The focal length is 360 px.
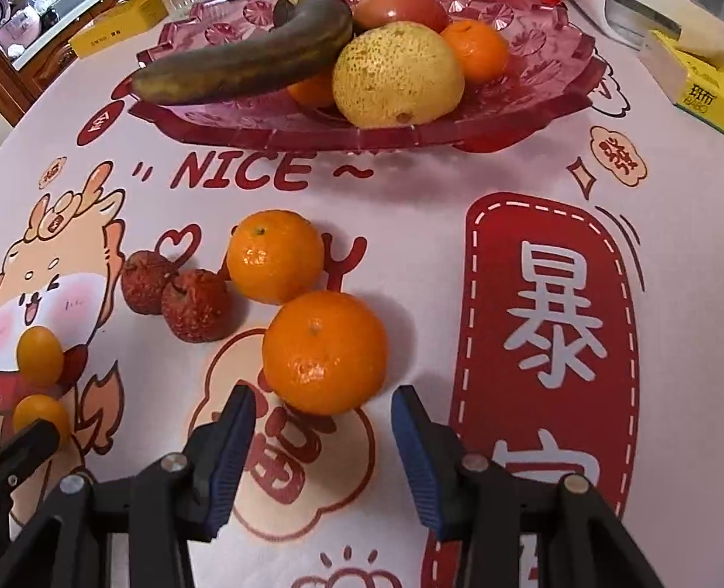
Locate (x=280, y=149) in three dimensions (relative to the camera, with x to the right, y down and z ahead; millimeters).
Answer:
(-25, -46, 105)

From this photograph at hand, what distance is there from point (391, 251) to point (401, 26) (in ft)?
0.377

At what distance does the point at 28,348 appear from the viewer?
0.417 ft

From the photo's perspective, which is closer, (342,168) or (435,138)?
(435,138)

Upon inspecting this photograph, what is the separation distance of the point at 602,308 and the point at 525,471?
85 mm

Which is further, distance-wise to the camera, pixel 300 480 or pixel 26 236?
pixel 26 236

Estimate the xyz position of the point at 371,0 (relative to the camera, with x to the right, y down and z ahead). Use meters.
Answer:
(0.013, -0.195, 0.179)

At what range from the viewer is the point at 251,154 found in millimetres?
199

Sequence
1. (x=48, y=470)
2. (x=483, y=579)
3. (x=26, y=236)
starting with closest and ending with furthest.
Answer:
(x=483, y=579), (x=48, y=470), (x=26, y=236)

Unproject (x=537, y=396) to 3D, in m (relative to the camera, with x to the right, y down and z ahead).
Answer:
(0.075, 0.042, 0.134)

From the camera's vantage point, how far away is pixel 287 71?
13.4 cm

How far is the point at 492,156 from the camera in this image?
0.611 feet

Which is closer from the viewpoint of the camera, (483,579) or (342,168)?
(483,579)

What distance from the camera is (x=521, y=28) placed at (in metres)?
0.177

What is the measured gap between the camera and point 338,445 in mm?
132

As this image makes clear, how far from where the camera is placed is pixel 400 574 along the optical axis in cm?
10.8

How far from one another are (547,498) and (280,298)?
0.117 meters

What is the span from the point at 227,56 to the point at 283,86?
3.0cm

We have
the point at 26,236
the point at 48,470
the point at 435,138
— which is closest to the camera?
the point at 435,138

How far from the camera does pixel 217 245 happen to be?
17.3 cm

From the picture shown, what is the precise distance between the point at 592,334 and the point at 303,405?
0.434ft

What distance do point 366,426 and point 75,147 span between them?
34.9 cm

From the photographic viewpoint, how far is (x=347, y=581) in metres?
0.108
